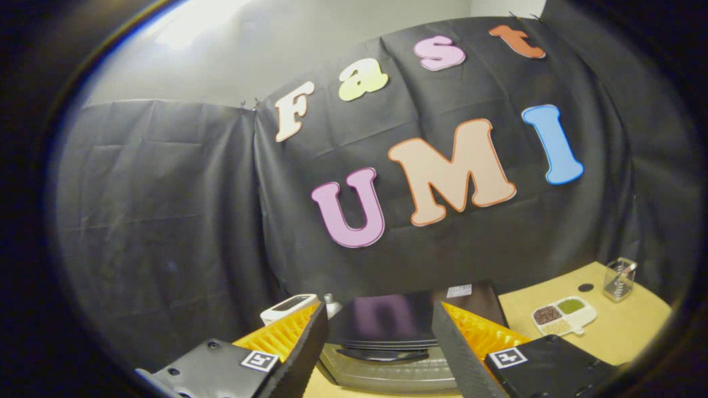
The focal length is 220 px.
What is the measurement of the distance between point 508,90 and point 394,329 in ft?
2.786

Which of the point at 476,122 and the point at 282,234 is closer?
the point at 476,122

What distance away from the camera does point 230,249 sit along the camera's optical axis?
2.797 feet

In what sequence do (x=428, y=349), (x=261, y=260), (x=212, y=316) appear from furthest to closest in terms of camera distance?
1. (x=261, y=260)
2. (x=212, y=316)
3. (x=428, y=349)

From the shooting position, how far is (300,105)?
0.981 metres

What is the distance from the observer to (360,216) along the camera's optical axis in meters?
0.797

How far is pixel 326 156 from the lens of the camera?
871mm

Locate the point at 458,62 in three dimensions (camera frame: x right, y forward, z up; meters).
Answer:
(0.364, 0.609, 0.617)

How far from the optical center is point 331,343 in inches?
11.18

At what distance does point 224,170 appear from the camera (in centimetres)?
97.1

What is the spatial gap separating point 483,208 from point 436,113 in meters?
0.392

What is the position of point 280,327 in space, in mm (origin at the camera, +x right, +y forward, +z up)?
(-46, 100, -82)

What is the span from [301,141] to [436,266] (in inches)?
31.76

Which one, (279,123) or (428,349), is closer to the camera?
(428,349)

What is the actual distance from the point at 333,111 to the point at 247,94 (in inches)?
35.15

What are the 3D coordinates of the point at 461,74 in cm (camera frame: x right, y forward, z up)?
(36.0, 60.5, 53.1)

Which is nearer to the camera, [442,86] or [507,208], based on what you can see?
[507,208]

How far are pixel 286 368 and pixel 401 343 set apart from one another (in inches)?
10.12

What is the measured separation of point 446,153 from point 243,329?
1123 millimetres

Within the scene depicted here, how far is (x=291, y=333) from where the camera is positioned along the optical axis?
9.5 centimetres

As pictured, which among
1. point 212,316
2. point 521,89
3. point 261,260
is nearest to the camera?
point 521,89

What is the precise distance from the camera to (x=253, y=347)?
0.245 ft

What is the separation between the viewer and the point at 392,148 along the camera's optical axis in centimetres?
72.6
